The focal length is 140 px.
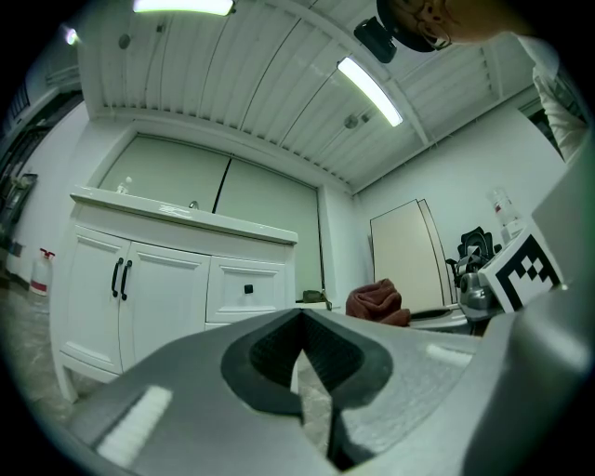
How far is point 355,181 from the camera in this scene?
2.99m

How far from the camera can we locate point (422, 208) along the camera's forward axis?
5.659 ft

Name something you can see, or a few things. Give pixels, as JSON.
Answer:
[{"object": "cabinet", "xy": [167, 288]}]

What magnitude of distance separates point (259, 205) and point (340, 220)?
4.962ft

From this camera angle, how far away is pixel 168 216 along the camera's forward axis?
1.219 ft

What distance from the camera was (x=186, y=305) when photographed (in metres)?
0.35

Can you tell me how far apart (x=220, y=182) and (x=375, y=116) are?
100.08 inches

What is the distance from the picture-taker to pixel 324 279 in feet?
7.21

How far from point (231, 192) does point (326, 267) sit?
1842mm

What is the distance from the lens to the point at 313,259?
87.22 inches

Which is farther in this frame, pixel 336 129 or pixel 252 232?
pixel 336 129

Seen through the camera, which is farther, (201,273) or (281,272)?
(281,272)

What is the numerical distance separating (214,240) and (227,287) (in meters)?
0.18

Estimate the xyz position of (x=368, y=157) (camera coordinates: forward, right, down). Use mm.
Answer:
(2324, 1358, -1581)

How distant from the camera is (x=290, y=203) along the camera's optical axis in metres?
2.36

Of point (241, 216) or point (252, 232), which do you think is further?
point (241, 216)

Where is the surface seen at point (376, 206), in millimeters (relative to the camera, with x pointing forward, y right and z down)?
(2624, 1592, -663)

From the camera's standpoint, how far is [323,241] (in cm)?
241.9
